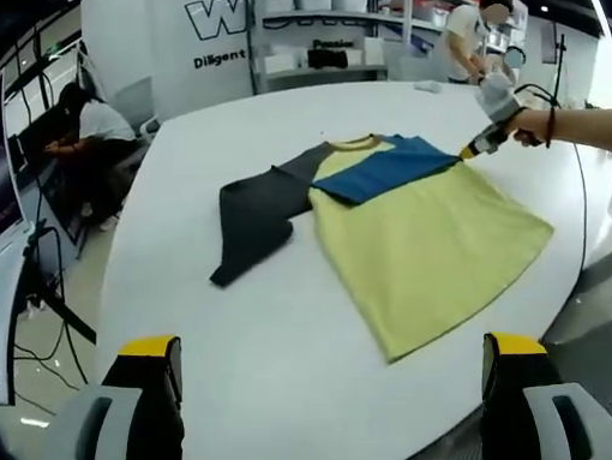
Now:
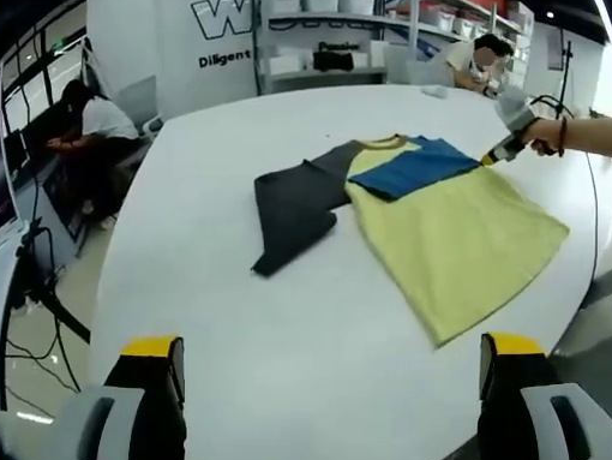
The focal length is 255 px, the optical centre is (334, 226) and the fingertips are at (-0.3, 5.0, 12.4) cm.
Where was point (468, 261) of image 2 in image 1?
[434, 267]
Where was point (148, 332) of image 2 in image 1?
[146, 332]
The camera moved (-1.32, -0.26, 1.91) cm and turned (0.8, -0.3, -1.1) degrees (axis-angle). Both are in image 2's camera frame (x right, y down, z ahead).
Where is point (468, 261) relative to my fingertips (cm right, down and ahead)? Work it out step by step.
Match in image 1: (434, 267)
Lens distortion: too large to triangulate
Estimated depth ≈ 28.4 cm
Right of the camera ≈ 16.7 cm
Down from the camera ≈ 4.4 cm
From the fingertips = (right, down, depth) − fingertips = (16.7, 4.4, 28.4) − (-0.3, 5.0, 12.4) = (17.0, -0.6, 16.0) cm
Would closing now pinch that exact spot? no
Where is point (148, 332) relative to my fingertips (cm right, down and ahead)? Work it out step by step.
Match in image 1: (146, 332)
Lens distortion: too large to triangulate
Estimated depth ≈ 20.6 cm
Right of the camera ≈ -20.4 cm
Down from the camera ≈ 11.6 cm
From the fingertips = (right, down, depth) − fingertips = (-20.4, 11.6, 20.6) − (-0.3, 5.0, 12.4) = (-20.1, 6.6, 8.2) cm
Would closing now pinch that exact spot? no
